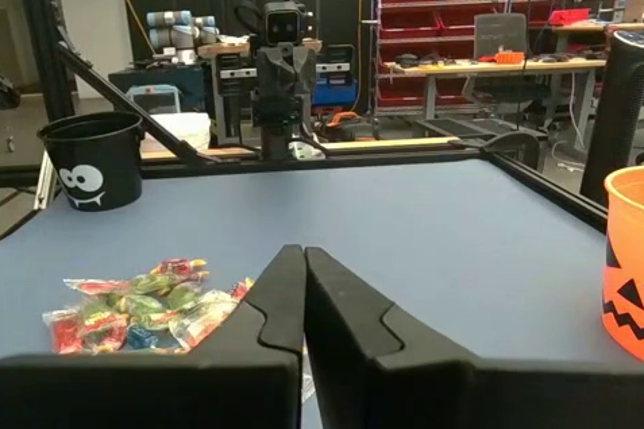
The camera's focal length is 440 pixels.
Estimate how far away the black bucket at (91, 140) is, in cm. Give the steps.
Real span ≈ 11.6 cm
Edges: (54, 168), (139, 156)
Span in pixels = √((139 - 54)² + (168 - 156)²) = 86 px
Depth = focal length · real span / span in pixels = 440 · 11.6 / 86 = 59.3 cm
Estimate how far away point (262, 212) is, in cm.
59.6
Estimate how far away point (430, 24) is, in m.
3.952
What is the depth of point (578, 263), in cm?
43.8
